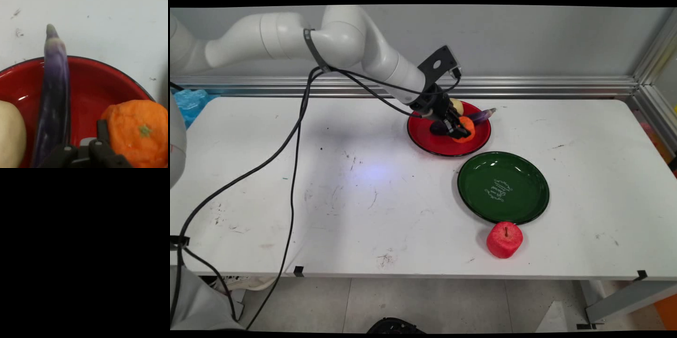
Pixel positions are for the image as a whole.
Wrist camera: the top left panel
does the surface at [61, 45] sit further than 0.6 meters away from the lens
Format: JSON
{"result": false}
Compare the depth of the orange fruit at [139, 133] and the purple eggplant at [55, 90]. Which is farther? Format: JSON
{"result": "purple eggplant"}
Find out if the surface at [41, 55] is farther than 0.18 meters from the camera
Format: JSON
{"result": true}
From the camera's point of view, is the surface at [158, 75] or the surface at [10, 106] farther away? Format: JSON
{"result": "surface at [158, 75]"}
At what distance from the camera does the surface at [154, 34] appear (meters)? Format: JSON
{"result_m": 0.34}
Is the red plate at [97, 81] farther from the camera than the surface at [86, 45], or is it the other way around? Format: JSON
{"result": "surface at [86, 45]"}
